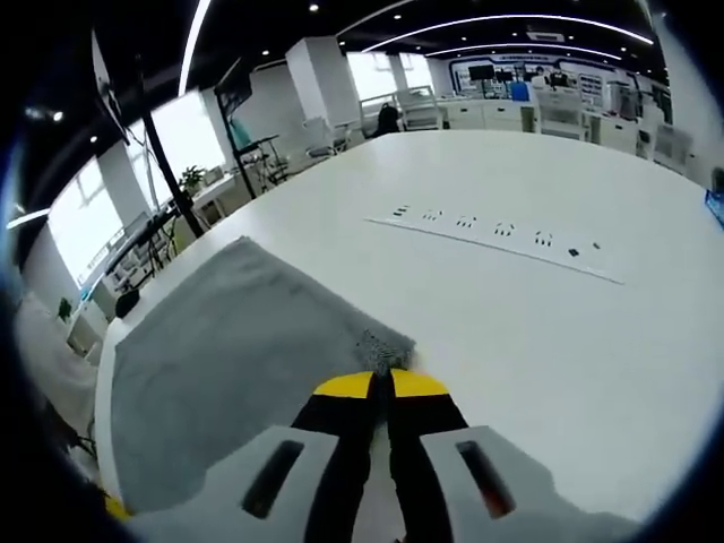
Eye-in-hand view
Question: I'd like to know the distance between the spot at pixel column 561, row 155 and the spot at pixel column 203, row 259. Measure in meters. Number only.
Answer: 0.743

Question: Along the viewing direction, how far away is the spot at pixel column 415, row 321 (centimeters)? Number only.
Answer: 15.7

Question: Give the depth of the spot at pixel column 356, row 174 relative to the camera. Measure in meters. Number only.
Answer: 0.473

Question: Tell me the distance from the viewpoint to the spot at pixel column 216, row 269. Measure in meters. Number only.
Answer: 0.302

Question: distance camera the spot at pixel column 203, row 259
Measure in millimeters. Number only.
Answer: 365

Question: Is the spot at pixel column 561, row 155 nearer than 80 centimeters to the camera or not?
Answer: yes

